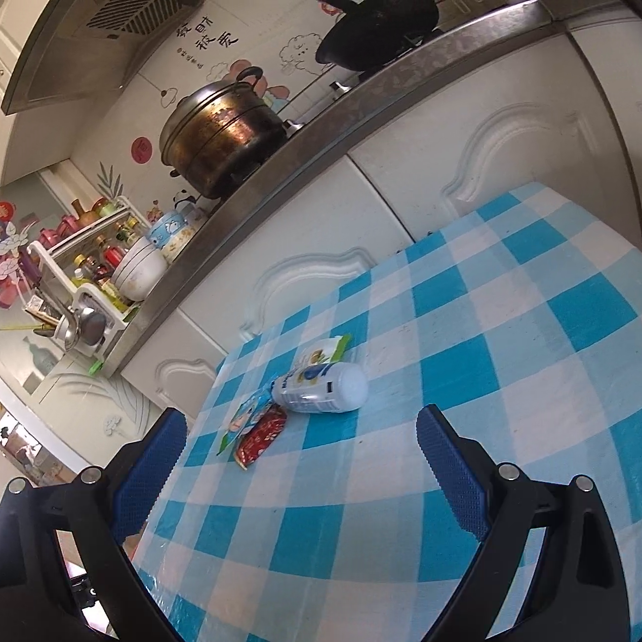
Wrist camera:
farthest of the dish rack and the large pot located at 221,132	The dish rack.
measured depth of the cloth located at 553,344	14.9 centimeters.
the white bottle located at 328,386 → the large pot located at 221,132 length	52.9 centimeters.
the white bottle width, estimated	3.9 centimeters.
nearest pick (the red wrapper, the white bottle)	The white bottle.
